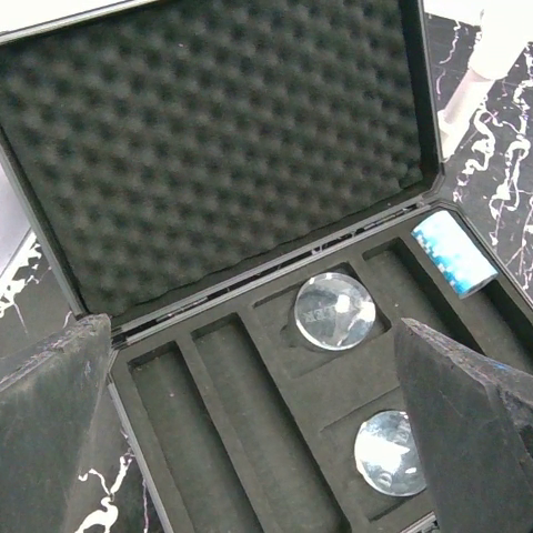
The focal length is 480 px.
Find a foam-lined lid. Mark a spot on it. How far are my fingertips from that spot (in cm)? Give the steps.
Where the fingertips would meet: pixel (250, 328), depth ≈ 14.9 cm
Foam-lined lid: pixel (209, 127), depth ≈ 36.0 cm
Ahead = object depth − fingertip depth = 36.0 − 14.9 = 21.1 cm
Right of the fingertips ≈ -3.4 cm
Down from the fingertips ≈ -12.6 cm
Distance = √(ahead² + right² + down²) = √(21.1² + (-3.4)² + (-12.6)²) = 24.8 cm
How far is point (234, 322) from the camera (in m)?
0.39
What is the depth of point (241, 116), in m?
0.37
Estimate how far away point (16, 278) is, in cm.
42.8
